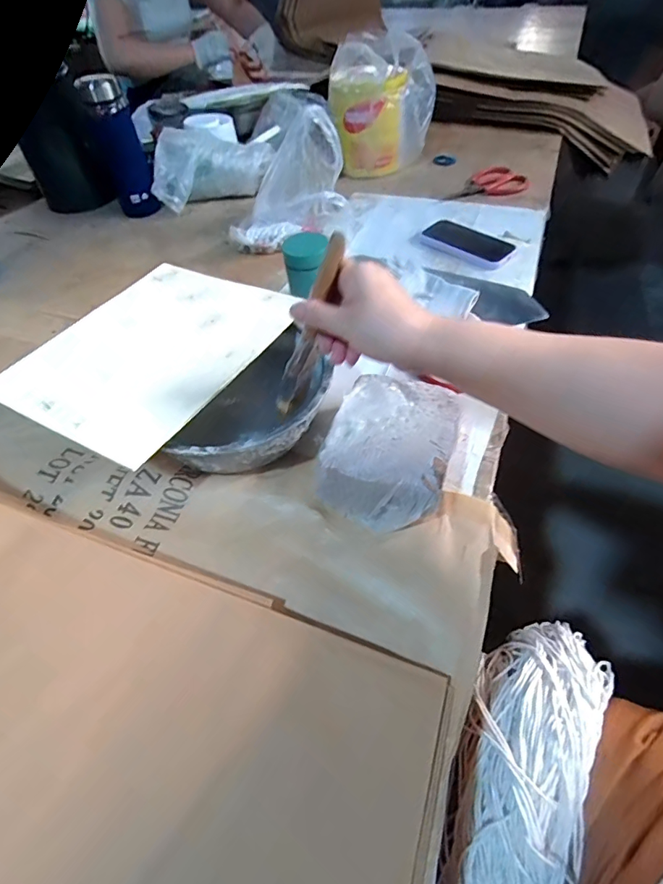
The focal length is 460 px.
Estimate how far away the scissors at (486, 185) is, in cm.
89.3
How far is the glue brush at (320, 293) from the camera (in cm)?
39.4
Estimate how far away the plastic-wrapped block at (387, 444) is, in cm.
45.2
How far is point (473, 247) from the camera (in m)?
0.750
